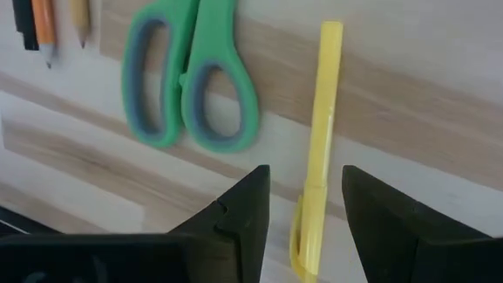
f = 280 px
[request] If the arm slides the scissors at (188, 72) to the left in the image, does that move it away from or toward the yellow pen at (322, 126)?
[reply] away from
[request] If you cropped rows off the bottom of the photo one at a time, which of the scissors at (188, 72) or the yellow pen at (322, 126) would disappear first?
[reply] the yellow pen
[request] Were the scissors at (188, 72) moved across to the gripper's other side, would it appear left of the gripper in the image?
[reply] no
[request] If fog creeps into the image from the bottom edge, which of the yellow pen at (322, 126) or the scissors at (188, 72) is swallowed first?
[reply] the yellow pen
